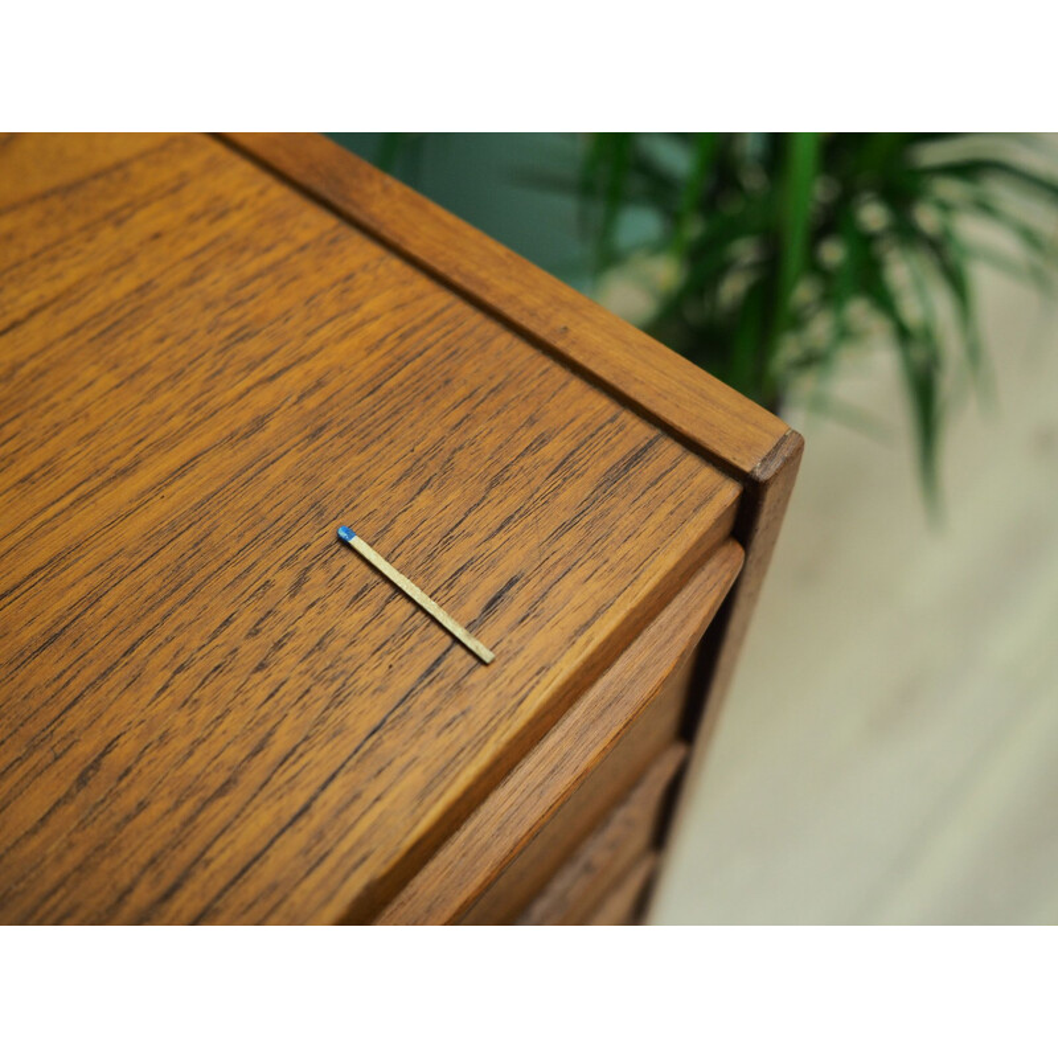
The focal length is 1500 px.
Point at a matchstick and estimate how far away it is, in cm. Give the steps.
Location: (415, 594)
Edge pixels: (339, 528), (491, 660)
Size in pixels = √((491 − 339)² + (660 − 528)²) = 201 px
Real size ≈ 4.1 cm
Distance = focal length × real size / size in pixels = 1500 × 4.1 / 201 = 30.6 cm
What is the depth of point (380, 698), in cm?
29.7
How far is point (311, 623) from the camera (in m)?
0.30
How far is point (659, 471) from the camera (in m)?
0.33
